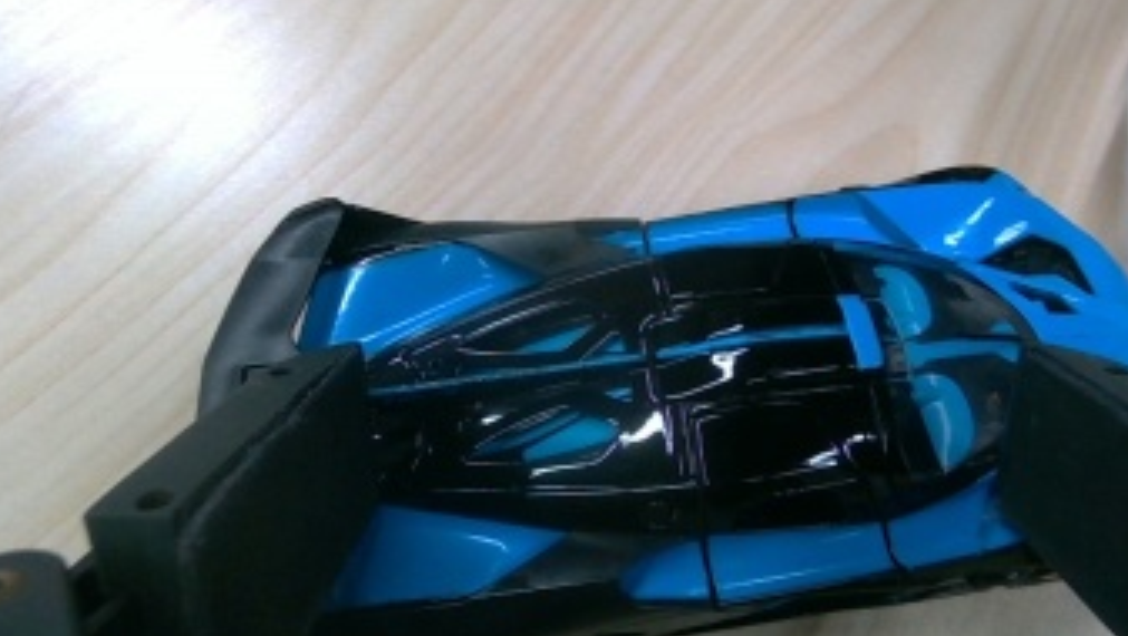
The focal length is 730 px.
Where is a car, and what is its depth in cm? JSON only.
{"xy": [691, 396], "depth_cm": 8.9}
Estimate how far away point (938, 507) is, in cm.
9.6
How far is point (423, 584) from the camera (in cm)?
8.4
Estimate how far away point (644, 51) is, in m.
0.175
